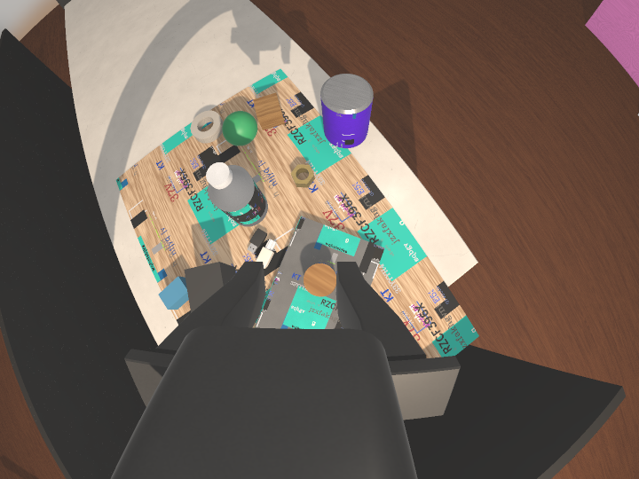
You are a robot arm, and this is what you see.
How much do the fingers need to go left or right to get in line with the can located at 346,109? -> right 0.046 m
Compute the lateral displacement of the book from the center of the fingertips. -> left 0.020 m
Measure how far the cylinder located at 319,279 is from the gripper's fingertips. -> 0.268 m
